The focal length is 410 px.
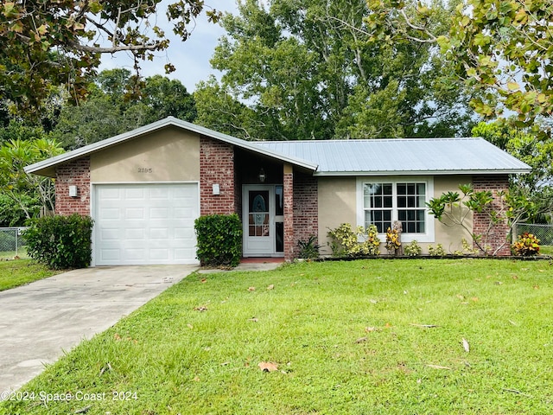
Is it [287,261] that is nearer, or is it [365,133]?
[287,261]

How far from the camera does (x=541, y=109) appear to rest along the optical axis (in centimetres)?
409

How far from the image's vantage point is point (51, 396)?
9.89ft

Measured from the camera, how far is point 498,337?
4109 mm

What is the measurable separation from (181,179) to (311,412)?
890 cm

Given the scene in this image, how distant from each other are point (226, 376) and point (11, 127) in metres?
27.8

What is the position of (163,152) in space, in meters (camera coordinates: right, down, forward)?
(-3.01, -1.46, 10.98)

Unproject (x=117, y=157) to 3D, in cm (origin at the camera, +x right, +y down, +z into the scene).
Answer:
(-424, -133, 1102)

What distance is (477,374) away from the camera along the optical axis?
328 centimetres

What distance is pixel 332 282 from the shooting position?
754 cm

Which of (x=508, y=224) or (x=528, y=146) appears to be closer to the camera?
(x=508, y=224)

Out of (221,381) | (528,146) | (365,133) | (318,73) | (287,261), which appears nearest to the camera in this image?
(221,381)

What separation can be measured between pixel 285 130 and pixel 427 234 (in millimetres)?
16074

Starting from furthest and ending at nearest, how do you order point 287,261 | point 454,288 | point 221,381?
1. point 287,261
2. point 454,288
3. point 221,381

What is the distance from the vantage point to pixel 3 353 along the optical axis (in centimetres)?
400

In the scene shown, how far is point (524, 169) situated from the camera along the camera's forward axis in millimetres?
11344

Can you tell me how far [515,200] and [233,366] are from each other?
10452 mm

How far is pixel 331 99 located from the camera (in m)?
27.3

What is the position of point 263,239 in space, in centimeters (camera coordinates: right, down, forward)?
(-42, 99, 1289)

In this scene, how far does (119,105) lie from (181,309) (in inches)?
1202

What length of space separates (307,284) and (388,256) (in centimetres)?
483

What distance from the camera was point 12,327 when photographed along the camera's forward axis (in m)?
4.95

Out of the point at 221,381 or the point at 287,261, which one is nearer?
the point at 221,381
